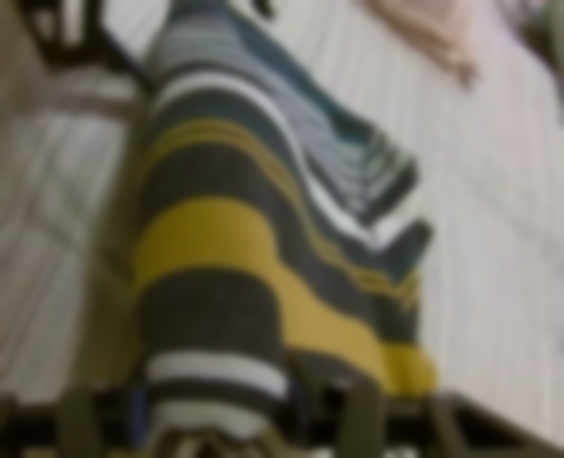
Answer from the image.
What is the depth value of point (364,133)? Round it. 12 inches.
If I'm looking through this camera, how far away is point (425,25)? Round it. 17 inches.
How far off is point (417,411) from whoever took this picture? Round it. 3 inches.
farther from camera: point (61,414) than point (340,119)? Nope.
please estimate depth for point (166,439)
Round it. 4 inches.
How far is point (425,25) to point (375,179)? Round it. 10 inches.
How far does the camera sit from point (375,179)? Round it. 12 inches.
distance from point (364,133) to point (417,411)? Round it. 10 inches.
